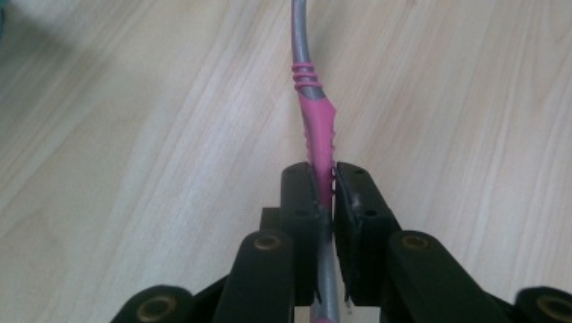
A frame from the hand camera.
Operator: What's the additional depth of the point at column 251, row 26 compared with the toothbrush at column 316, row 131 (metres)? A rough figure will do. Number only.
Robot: 0.05
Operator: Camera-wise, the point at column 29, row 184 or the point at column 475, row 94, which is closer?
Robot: point at column 29, row 184
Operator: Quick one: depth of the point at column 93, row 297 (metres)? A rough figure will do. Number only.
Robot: 0.12
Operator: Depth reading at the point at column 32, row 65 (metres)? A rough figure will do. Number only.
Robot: 0.14
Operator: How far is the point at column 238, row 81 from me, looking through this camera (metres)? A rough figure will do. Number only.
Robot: 0.15
